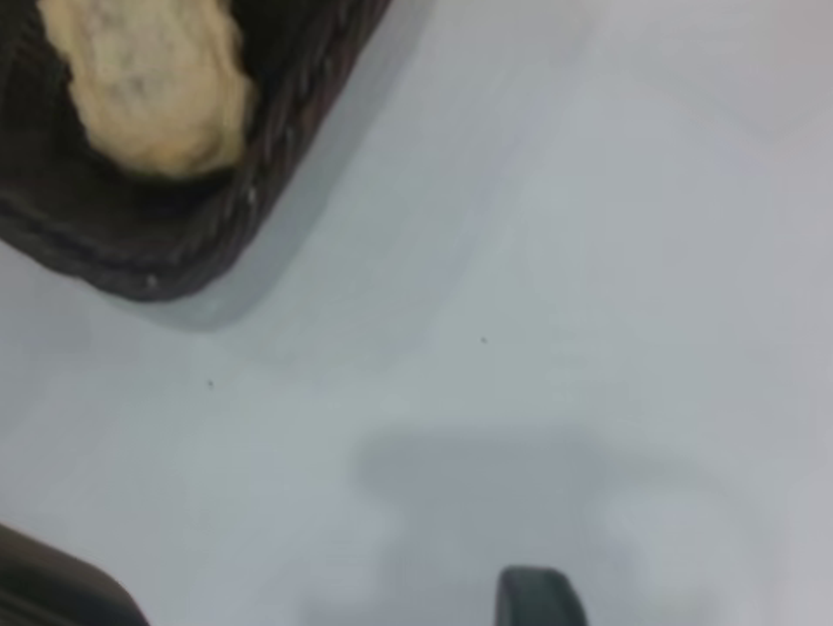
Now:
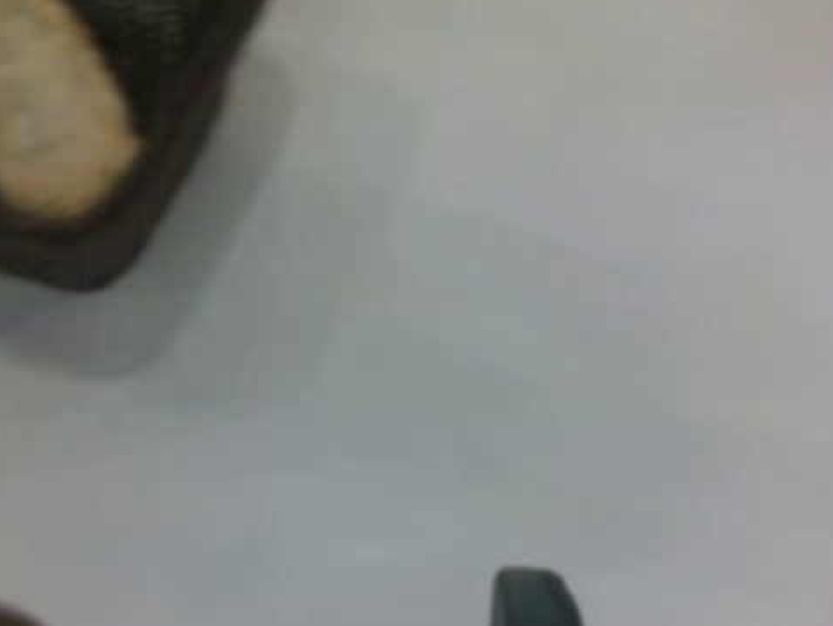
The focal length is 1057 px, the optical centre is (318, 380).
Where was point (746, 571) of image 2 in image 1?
out of view
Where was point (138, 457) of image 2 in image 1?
[226, 427]
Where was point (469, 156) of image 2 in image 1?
[647, 79]
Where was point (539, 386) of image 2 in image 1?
[670, 394]
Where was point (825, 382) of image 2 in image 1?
out of view
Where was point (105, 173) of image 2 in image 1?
[208, 125]
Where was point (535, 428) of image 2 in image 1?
[656, 443]
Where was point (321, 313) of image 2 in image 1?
[439, 276]
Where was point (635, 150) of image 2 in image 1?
out of view
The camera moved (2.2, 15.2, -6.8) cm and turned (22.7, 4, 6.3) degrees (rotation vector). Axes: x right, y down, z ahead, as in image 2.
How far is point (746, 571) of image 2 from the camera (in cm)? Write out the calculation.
Same point in image 1: out of view, so can't triangulate
Depth by eye: about 43.0 cm
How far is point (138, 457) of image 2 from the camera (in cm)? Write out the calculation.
Same point in image 1: (226, 427)
Lens distortion: small
With the camera's turn undone = (226, 427) rotated by (-22.7, -4, -6.3) degrees = (168, 896)
Shift in y = 896 - 457 = 439 px
Pixels from centre = 896 - 380 = 516 px
Depth = (focal length * move down - pixels from centre * move ahead) / shift = (1057 * 15.2 - 516 * (-6.8)) / 439 = (16066.4 - (-3508.8)) / 439 = 19575.2 / 439 = 44.6 cm
